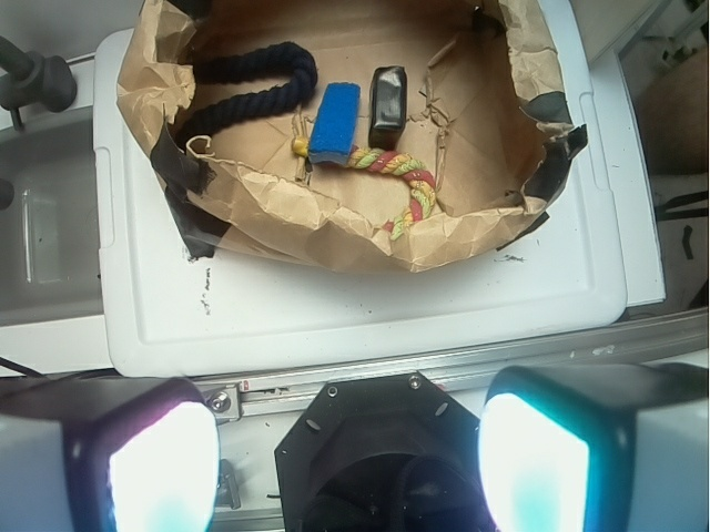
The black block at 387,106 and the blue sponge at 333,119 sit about four centimetres from each other.
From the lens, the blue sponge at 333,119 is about twenty-six centimetres away.
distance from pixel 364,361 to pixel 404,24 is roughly twenty-seven centimetres
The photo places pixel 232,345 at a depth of twenty-eight centimetres.
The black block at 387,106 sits twenty-five centimetres from the camera.
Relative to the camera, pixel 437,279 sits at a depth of twenty-eight centimetres.
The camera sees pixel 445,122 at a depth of twenty-eight centimetres.
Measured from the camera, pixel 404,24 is twenty-eight centimetres away.
